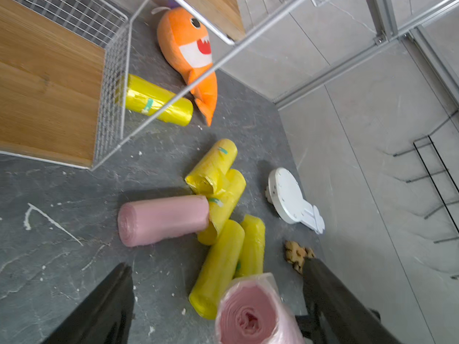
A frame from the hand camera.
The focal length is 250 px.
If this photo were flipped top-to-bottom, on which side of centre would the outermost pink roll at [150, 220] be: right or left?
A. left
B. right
A
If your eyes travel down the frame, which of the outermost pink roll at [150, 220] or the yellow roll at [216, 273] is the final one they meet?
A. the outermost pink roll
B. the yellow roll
B
